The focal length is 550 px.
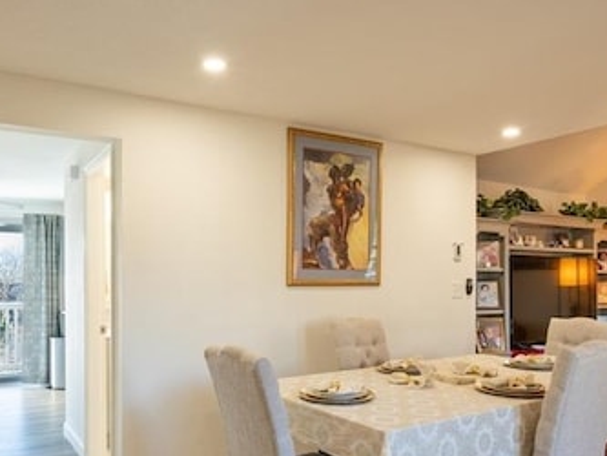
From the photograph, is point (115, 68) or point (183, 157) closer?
point (115, 68)

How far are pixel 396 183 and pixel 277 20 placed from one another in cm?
221

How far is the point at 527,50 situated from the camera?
8.99 ft

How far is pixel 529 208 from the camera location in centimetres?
547

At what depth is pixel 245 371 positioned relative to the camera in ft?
6.41

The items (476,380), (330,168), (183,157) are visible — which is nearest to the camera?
(476,380)

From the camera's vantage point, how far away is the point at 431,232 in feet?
14.9

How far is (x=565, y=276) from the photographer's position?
5764 millimetres

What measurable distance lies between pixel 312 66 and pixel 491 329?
3.40 metres

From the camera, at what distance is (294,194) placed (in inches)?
149

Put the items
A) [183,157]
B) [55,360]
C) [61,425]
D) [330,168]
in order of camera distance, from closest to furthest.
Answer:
[183,157]
[330,168]
[61,425]
[55,360]

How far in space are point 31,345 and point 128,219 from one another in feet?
15.0

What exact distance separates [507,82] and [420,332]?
6.68 ft

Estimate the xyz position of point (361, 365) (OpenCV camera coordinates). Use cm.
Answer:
(36, 86, 336)

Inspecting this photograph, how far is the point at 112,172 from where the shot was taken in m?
3.24

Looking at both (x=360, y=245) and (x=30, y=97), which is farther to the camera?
(x=360, y=245)

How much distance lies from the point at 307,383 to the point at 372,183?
1.97m

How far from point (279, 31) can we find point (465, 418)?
177cm

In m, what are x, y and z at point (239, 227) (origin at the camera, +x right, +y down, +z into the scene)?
(-0.41, 0.00, 3.53)

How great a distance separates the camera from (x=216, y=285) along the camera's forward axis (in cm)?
340

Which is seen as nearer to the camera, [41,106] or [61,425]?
[41,106]

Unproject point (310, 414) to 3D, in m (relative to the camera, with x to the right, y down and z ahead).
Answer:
(0.03, 0.77, 2.21)

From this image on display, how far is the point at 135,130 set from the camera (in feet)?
10.5
